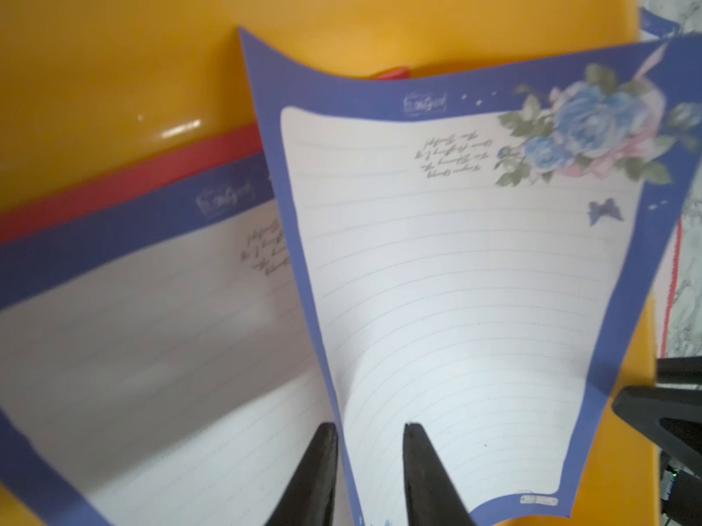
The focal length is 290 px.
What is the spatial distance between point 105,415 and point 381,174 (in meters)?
0.113

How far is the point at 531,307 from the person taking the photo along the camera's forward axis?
12.7 cm

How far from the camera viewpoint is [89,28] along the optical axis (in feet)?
0.231

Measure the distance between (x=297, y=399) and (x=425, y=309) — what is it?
6.3 centimetres

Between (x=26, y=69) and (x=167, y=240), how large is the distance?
4.2 cm

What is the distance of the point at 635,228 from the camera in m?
0.108

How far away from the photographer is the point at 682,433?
10.8cm

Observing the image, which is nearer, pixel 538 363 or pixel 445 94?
pixel 445 94

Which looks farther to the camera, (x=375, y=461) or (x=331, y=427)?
(x=375, y=461)

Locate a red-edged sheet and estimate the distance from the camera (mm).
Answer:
(102, 190), 80 mm

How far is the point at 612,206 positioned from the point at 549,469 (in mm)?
131

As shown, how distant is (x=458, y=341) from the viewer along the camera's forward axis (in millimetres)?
135

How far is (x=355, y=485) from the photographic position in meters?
0.128

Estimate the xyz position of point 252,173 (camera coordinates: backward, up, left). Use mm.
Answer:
(-92, 25, 29)

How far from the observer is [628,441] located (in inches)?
4.94

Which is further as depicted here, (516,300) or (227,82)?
(516,300)

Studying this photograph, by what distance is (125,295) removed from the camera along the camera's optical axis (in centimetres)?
8.8

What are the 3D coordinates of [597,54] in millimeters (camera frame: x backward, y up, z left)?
(-97, 67, -84)

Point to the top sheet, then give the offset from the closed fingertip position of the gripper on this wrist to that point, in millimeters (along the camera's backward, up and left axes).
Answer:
[444, 295], offset (-34, 38, -36)
